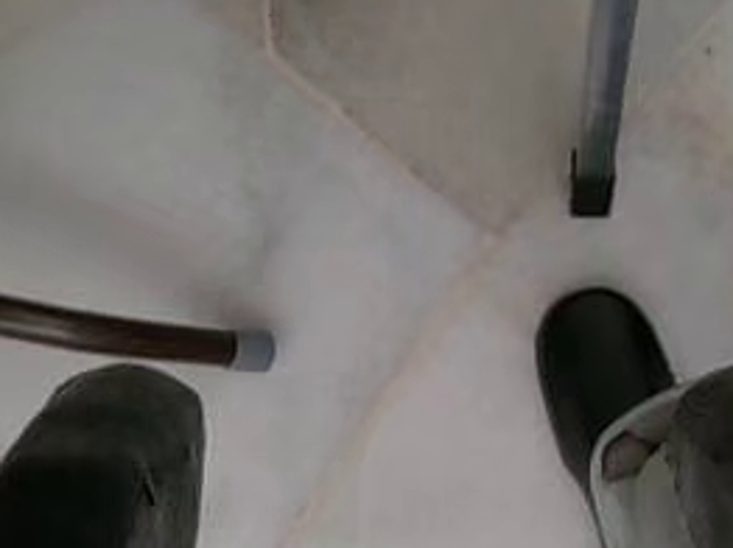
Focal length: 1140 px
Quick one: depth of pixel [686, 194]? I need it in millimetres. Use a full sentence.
The camera is separated from pixel [686, 194] by 630 millimetres.
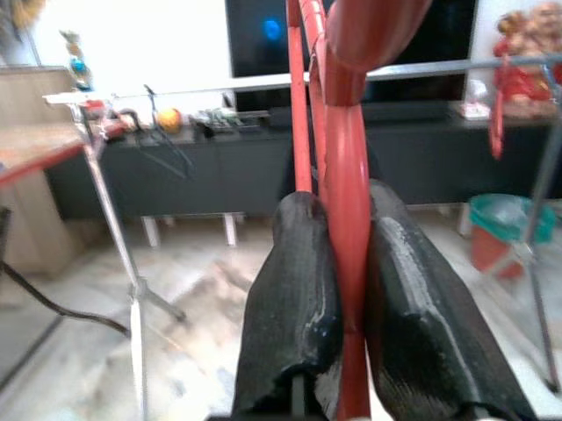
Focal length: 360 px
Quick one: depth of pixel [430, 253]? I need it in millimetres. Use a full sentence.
The camera is separated from pixel [430, 253] by 64 millimetres.
